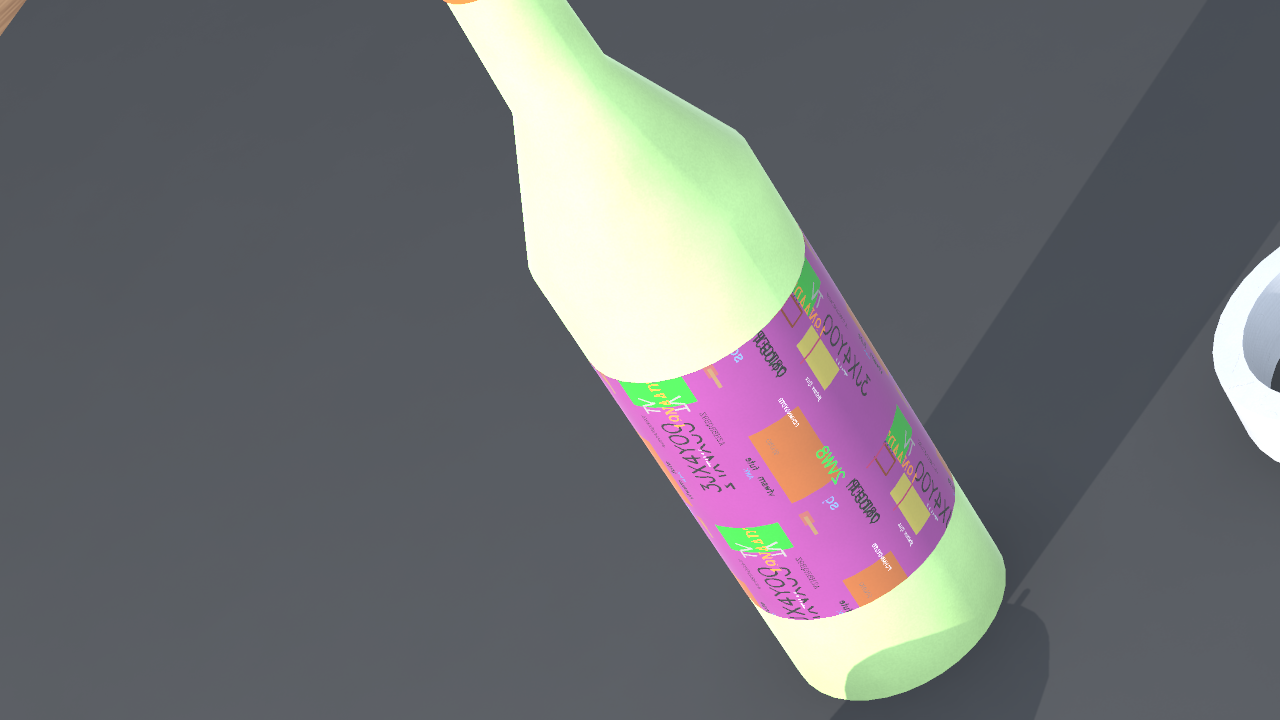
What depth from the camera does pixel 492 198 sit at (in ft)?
5.428

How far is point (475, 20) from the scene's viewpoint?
47.37 inches

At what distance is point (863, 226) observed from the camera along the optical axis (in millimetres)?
1527

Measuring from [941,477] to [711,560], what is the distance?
0.131 metres

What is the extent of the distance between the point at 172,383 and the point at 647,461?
0.261 m

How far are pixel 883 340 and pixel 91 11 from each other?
577mm

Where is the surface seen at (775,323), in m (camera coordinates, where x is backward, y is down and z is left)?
(-1.257, -0.011, -0.040)

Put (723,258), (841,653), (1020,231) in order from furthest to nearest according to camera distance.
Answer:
(1020,231)
(841,653)
(723,258)

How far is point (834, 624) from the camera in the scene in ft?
4.342

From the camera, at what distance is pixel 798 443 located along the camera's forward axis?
4.191 feet

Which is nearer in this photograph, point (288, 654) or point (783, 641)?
point (783, 641)

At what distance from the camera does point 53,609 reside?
1597mm

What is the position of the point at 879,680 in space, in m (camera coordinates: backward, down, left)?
(-1.339, 0.102, -0.076)

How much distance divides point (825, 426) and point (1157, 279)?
196 mm

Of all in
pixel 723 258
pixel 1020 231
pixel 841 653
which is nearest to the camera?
pixel 723 258

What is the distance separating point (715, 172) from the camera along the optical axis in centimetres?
123.9

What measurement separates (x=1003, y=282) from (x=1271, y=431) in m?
0.169

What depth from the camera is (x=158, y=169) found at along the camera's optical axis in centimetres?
179.1

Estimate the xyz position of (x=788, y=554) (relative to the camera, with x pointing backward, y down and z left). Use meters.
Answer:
(-1.304, 0.060, -0.046)

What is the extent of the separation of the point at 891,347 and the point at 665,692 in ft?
0.516

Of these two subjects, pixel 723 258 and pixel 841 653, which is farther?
pixel 841 653

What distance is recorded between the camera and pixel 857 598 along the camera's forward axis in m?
1.315
